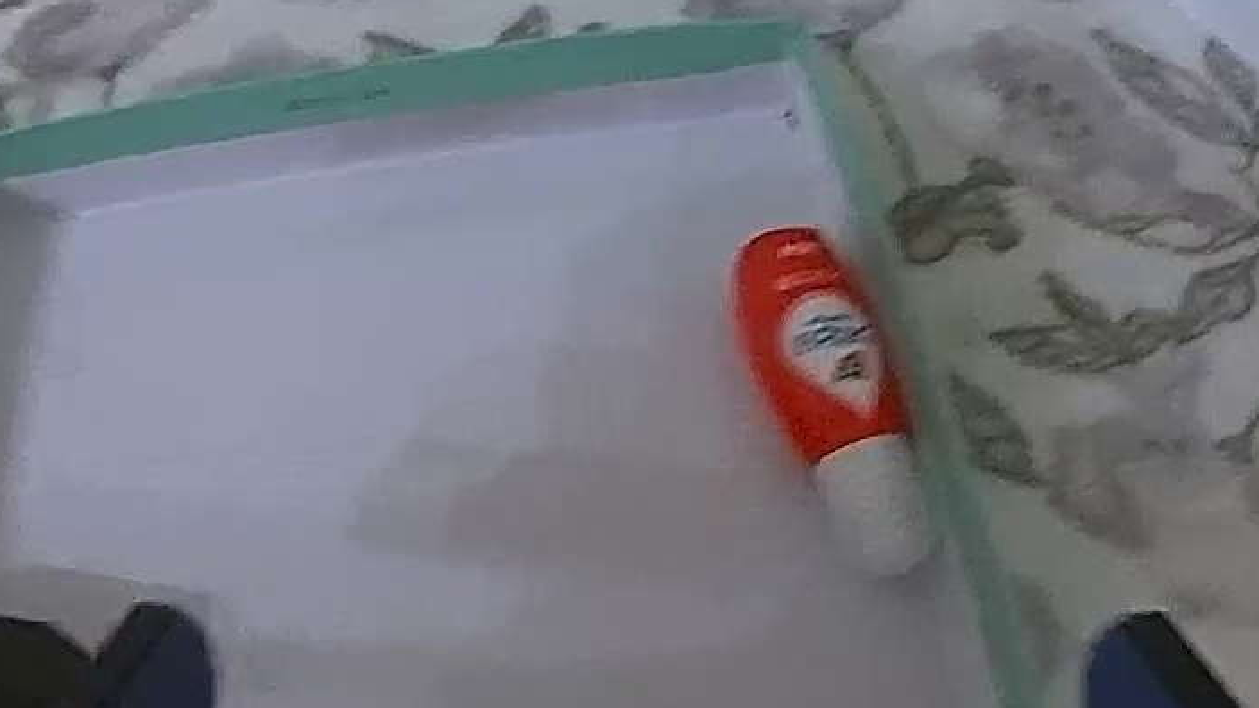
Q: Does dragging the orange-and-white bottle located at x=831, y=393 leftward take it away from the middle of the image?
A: no
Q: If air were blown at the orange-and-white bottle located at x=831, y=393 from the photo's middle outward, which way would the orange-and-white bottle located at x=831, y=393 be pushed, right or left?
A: right
